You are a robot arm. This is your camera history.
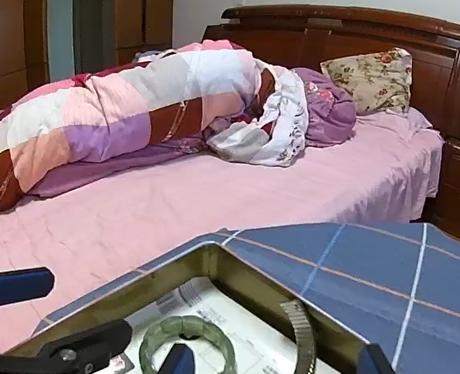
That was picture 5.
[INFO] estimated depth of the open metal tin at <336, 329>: 0.2m
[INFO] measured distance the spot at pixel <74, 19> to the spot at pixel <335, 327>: 3.7m
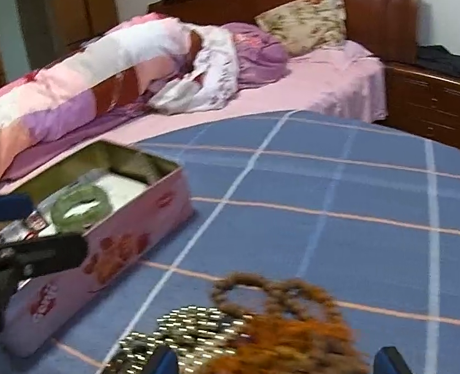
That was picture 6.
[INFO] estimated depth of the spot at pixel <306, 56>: 1.5m
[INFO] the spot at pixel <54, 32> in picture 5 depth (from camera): 2.8m
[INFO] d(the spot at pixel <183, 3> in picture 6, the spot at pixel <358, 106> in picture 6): 1.7m
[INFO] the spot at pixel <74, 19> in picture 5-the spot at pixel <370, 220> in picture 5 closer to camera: the spot at pixel <370, 220> in picture 5
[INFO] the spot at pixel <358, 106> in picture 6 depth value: 1.3m
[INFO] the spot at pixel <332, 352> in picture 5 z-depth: 0.2m
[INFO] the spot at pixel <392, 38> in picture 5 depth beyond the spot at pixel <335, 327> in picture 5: 1.4m
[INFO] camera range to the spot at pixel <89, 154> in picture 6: 0.4m
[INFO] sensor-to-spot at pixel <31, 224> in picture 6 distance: 0.3m
